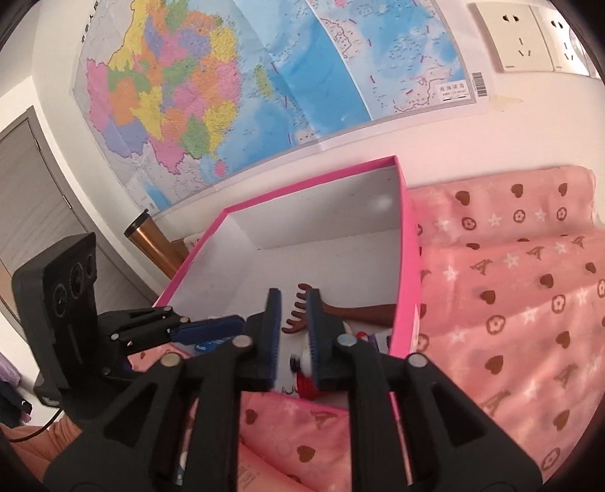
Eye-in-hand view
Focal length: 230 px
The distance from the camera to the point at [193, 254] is 0.328 meters.
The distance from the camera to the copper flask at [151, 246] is 0.484 meters.
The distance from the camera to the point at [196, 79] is 0.278 meters.
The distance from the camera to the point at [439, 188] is 0.237 meters.
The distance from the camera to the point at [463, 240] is 0.233 meters.
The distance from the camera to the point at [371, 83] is 0.206 meters.
